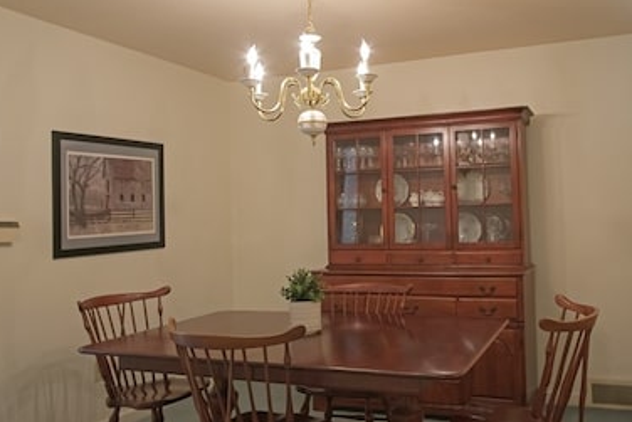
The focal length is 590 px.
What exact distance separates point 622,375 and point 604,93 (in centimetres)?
188

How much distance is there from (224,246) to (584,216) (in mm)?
2822

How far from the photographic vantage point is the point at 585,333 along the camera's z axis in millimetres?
2004

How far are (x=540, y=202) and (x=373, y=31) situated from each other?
5.30ft

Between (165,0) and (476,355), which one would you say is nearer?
(476,355)

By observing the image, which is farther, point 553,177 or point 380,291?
point 553,177

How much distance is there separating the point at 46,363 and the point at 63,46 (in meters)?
1.83

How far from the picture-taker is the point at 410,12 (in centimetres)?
328

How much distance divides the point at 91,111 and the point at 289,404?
2513 millimetres

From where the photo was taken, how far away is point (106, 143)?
12.8ft

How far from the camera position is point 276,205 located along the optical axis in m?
4.86

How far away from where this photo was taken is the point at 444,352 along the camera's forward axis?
7.20 ft

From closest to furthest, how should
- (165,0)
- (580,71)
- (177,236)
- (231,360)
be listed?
(231,360), (165,0), (580,71), (177,236)

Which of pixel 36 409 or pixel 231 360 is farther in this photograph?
pixel 36 409

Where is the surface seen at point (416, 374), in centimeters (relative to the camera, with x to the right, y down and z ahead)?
(34, 55, 192)

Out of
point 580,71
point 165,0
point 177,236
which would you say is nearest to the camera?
point 165,0

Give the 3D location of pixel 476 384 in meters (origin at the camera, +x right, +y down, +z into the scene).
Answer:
(0.99, 1.07, 3.51)

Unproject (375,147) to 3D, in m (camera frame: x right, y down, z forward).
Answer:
(0.43, -0.45, 4.09)

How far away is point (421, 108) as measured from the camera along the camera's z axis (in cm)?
427

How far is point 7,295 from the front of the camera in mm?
3324

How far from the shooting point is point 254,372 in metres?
2.30

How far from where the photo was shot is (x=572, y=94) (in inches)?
149

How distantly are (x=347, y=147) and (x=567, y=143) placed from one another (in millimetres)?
1529
